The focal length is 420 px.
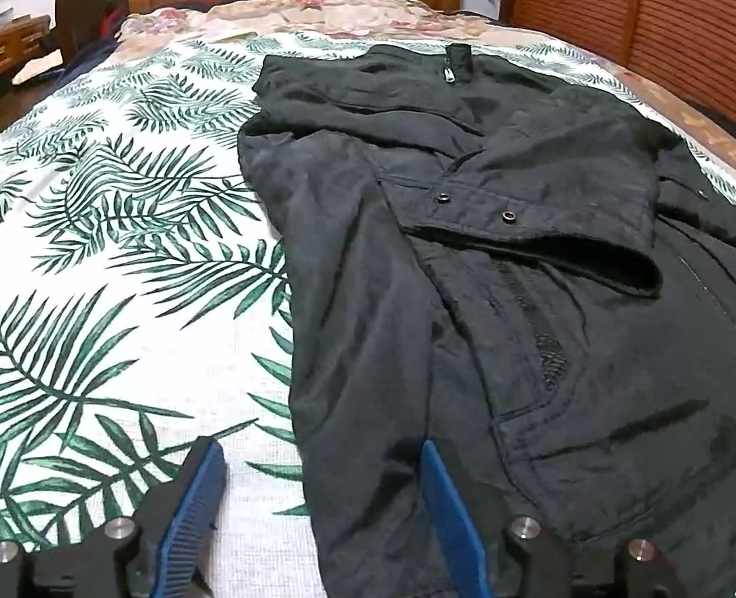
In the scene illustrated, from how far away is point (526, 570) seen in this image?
2.38 inches

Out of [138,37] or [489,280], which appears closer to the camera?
[489,280]

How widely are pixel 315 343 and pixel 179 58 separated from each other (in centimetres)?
72.0

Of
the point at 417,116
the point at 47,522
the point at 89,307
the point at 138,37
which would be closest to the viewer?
the point at 47,522

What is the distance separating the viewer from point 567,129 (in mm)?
298

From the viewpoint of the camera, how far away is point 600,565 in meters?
0.061

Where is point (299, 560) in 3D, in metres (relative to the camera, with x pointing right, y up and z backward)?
(-0.016, -0.065, -0.089)

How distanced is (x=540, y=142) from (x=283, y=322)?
237 millimetres

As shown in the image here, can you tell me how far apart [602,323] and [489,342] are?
0.057 meters

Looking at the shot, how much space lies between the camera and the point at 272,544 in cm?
9.1

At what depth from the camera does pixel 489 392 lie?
4.75 inches

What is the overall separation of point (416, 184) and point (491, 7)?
6.990ft

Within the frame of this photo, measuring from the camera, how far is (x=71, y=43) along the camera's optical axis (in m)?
0.799

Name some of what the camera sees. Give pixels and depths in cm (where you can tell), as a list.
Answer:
- wide bed (68, 322): 15.0 cm
- slatted wardrobe doors (698, 24)
- black jacket (496, 309): 15.8 cm

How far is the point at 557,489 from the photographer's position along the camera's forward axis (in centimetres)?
9.7

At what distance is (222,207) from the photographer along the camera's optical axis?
0.789 ft

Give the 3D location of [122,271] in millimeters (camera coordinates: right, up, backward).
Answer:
(-119, 16, -180)

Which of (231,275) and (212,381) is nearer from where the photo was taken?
(212,381)
